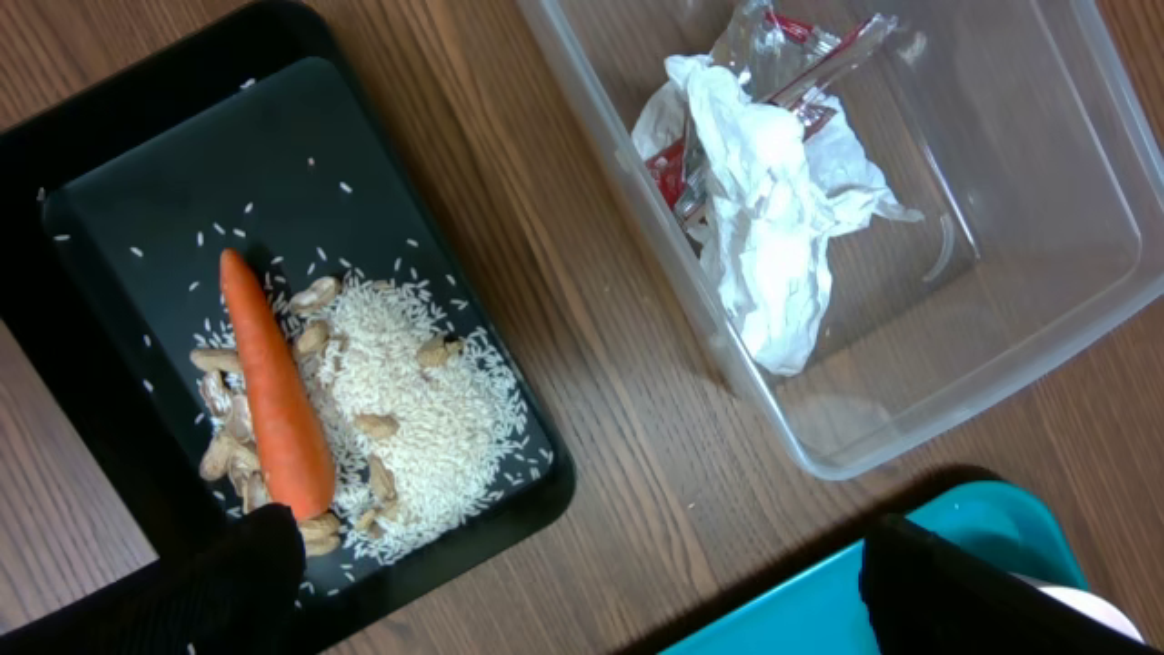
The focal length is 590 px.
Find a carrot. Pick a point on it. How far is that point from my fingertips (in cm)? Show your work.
Where the fingertips would meet: pixel (579, 538), depth ≈ 9.5 cm
Carrot: pixel (297, 463), depth ≈ 28.1 cm
Ahead = object depth - fingertip depth = 28.1 - 9.5 = 18.6 cm
Right of the fingertips ≈ -13.7 cm
Down from the fingertips ≈ 3.0 cm
Straight-line distance = √(ahead² + right² + down²) = √(18.6² + (-13.7)² + 3.0²) = 23.3 cm
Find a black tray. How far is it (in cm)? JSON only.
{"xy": [139, 164], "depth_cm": 29.1}
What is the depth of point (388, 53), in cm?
29.9
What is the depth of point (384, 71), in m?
0.299
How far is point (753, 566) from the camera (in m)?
0.330
